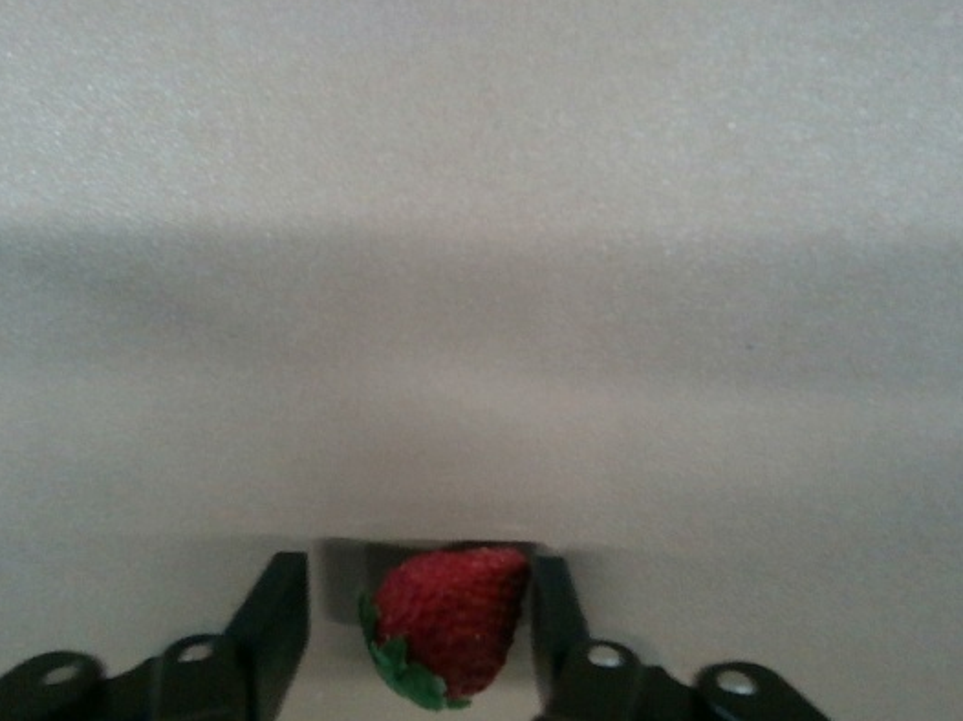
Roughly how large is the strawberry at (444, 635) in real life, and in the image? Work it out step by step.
Real size ≈ 3.0 cm
Edges: (444, 549), (444, 707)
Apparent size = 707 − 549 = 158 px
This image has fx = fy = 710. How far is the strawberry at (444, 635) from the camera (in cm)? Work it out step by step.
Depth = focal length × real size / apparent size = 710 × 3.0 / 158 = 13.5 cm
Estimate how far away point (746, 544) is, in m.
0.156
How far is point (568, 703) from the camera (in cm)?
9.9
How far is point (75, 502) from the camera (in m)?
0.161
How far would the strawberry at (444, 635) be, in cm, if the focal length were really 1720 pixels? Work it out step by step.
Depth = focal length × real size / apparent size = 1720 × 3.0 / 158 = 32.7 cm
